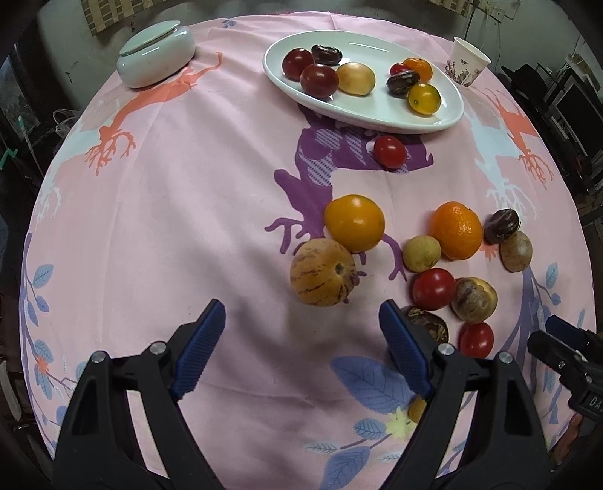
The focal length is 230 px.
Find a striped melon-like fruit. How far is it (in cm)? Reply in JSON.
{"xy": [323, 269], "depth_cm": 12.6}
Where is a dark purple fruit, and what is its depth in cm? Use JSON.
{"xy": [497, 223], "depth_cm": 15.1}
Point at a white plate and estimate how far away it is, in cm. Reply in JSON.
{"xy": [380, 111], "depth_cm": 21.4}
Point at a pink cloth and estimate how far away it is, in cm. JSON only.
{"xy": [183, 193], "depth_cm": 17.7}
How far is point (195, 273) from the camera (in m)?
0.16
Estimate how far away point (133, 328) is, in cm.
13.7
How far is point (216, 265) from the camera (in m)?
0.16
